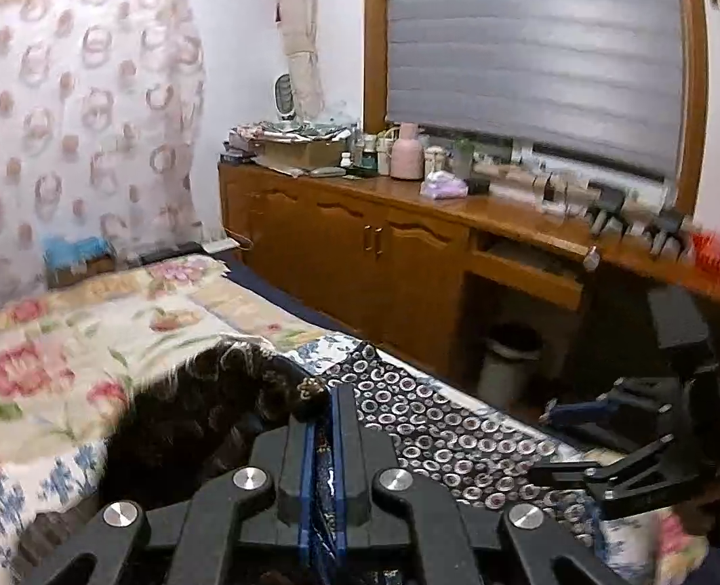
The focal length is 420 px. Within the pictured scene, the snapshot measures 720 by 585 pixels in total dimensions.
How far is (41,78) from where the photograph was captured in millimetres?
1313

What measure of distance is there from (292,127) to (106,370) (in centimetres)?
142.2

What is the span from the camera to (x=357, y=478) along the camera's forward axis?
80mm

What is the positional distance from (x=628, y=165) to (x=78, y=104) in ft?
7.82

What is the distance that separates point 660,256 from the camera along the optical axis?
1.08 metres

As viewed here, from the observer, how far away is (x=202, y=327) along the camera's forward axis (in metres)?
1.10

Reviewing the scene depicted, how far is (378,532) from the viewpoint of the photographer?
0.07 metres

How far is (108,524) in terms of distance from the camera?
5.7 centimetres

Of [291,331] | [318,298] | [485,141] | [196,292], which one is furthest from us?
[318,298]

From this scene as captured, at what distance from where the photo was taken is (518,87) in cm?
149.6

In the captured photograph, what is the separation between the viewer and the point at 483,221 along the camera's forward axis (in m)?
1.31

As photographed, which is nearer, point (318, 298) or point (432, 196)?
point (432, 196)

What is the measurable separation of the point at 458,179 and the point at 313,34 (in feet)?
3.99

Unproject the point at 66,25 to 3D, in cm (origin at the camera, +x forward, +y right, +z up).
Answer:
(128.7, -132.9, 126.3)

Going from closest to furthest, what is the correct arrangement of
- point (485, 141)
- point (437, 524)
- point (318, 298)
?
point (437, 524)
point (485, 141)
point (318, 298)

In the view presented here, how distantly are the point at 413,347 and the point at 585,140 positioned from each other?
43.02 inches

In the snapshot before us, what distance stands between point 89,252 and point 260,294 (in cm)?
99.7

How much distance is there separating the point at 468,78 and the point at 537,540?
1900mm

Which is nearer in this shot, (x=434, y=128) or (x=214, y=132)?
(x=434, y=128)

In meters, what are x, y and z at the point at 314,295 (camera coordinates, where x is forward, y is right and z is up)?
(1.994, -0.218, -0.016)

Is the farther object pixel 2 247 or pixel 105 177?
pixel 105 177

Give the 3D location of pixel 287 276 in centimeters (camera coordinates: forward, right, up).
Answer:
(208.7, -36.2, 8.2)

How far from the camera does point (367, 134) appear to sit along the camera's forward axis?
6.368ft
